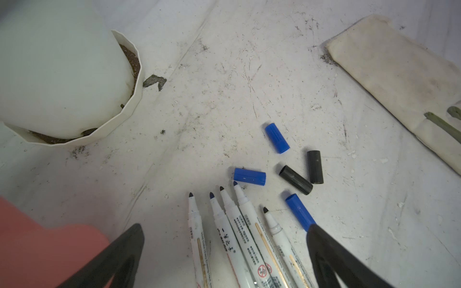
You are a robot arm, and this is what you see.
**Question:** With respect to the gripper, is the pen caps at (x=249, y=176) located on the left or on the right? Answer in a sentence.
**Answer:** To grasp the pen caps at (x=249, y=176), the jaws have to slide right.

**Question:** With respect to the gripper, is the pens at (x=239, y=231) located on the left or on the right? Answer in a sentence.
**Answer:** To grasp the pens at (x=239, y=231), the jaws have to slide right.

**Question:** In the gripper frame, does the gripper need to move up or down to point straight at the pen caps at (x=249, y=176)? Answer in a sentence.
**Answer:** For pointing at the pen caps at (x=249, y=176), the required vertical shift in the gripper's frame is down.

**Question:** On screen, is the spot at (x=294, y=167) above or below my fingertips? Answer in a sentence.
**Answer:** In the photo, the spot at (x=294, y=167) is above the fingertips.

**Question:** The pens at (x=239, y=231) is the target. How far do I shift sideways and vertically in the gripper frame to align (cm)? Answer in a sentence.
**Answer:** The sideways and vertical offset from the gripper's axis to the pens at (x=239, y=231) is 1.4 cm right and 5.6 cm down.

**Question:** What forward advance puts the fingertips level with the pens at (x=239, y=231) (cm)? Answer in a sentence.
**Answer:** Along the tool axis, the pens at (x=239, y=231) sits beyond the tool tip by 4.2 cm.

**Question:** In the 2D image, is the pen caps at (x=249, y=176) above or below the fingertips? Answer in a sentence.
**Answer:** In the 2D image, the pen caps at (x=249, y=176) is above the fingertips.

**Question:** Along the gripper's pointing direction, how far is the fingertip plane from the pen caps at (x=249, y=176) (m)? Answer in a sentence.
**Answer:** The remaining forward travel before the fingers are even with the pen caps at (x=249, y=176) is 0.079 m.

